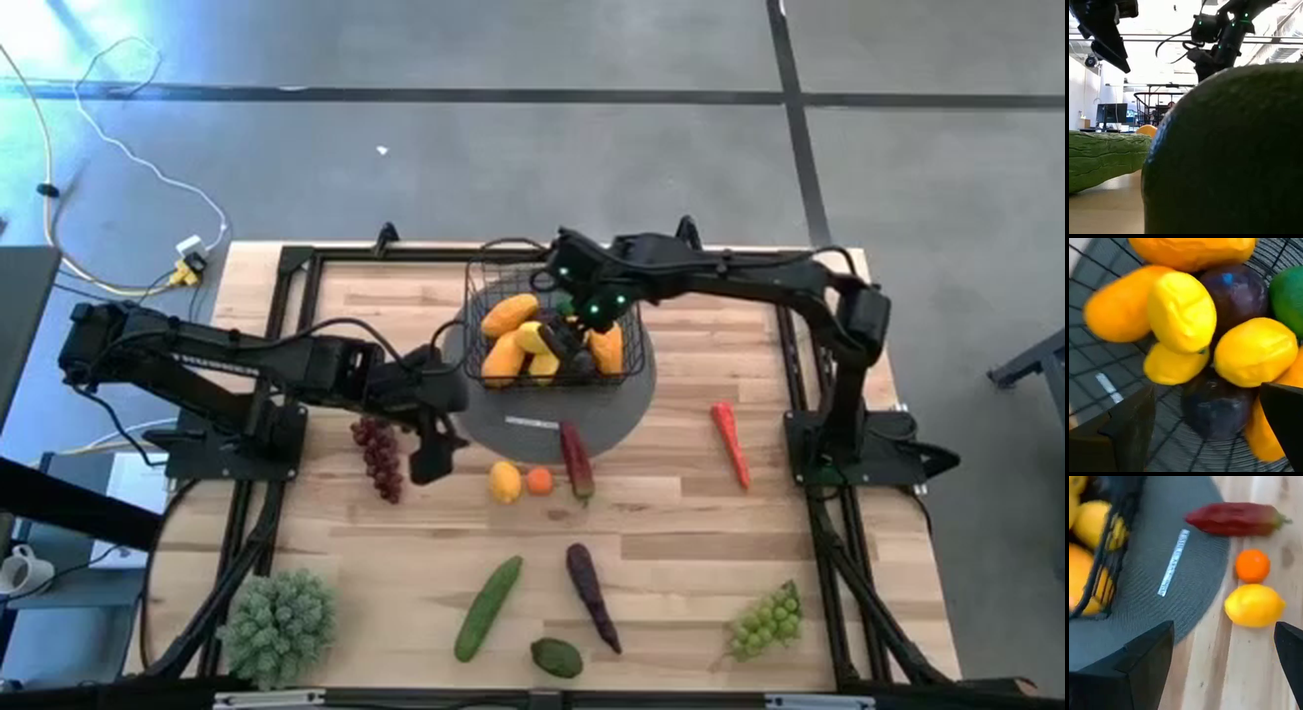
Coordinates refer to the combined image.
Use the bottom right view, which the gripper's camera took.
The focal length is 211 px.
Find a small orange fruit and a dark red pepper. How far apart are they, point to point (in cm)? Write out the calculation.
Small orange fruit: at (1252, 565), depth ≈ 25.7 cm
Dark red pepper: at (1235, 518), depth ≈ 26.4 cm
Offset in the image plane ≈ 6.3 cm
Depth offset = 26.4 - 25.7 = 0.7 cm
Distance = √(offset in the image plane² + depth offset²) = √(6.3² + 0.7²) = 6.3 cm
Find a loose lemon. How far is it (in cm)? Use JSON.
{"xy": [1254, 605], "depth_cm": 22.7}
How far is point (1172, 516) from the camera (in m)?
0.291
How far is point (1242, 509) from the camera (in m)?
0.266
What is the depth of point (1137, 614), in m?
0.254
